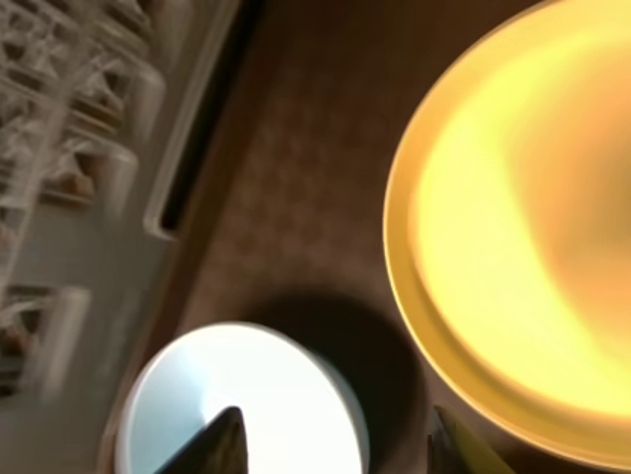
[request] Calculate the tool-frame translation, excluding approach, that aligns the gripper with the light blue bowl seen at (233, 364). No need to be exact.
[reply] 0.05 meters to the left, 0.08 meters down
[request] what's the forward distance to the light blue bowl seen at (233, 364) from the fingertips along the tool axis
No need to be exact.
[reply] about 0.14 meters
